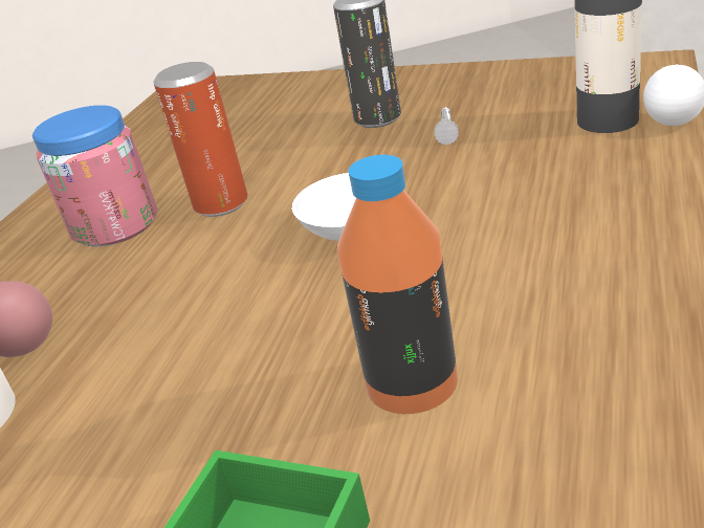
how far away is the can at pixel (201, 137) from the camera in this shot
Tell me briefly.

Estimated at 72.1 centimeters.

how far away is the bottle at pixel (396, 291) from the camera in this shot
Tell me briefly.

The bottle at pixel (396, 291) sits about 45.2 centimeters away.

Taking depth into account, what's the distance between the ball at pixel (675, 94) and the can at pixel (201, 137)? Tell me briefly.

Looks like 43.0 centimeters.

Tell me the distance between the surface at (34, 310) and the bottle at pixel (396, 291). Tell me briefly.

Straight line: 29.9 centimeters.

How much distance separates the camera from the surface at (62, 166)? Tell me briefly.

About 70.6 centimeters from the camera.

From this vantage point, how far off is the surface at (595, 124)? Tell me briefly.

77.8 centimeters.

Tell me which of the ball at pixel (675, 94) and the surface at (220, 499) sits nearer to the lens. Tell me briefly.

The closer one is the surface at (220, 499).

